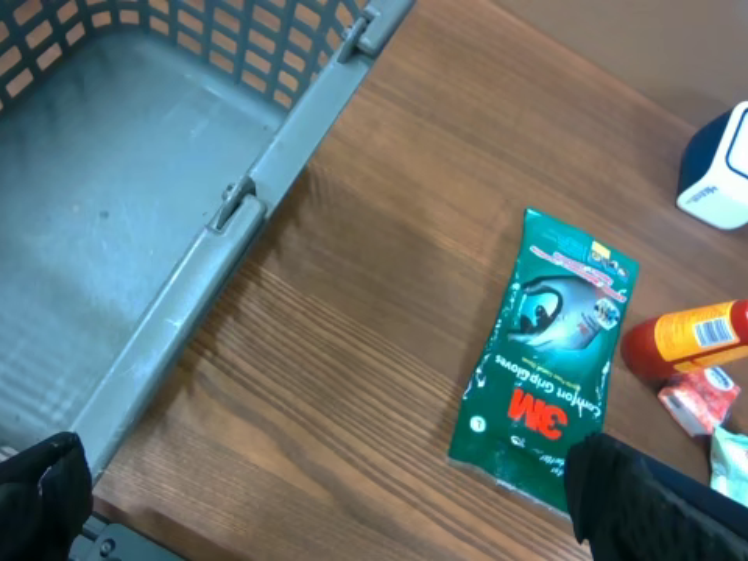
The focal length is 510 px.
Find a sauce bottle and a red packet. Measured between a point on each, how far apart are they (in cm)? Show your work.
Sauce bottle: at (692, 340), depth ≈ 45.8 cm
Red packet: at (698, 398), depth ≈ 50.2 cm
Difference in the image plane ≈ 7.4 cm
Depth difference = 50.2 - 45.8 = 4.4 cm
Straight-line distance = √(difference in the image plane² + depth difference²) = √(7.4² + 4.4²) = 8.6 cm
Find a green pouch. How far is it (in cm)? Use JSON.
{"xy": [536, 391], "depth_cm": 47.2}
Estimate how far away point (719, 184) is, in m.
0.577
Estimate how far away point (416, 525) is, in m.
0.425
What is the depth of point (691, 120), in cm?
68.4
